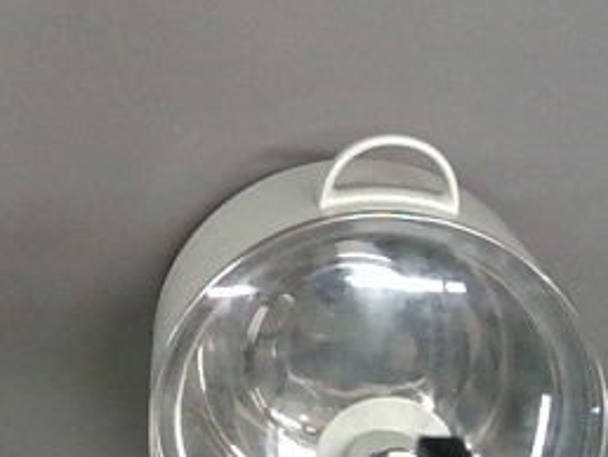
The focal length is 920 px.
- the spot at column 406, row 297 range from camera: 59.1 cm
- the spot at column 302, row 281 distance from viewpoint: 58.3 cm
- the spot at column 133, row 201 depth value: 58.4 cm
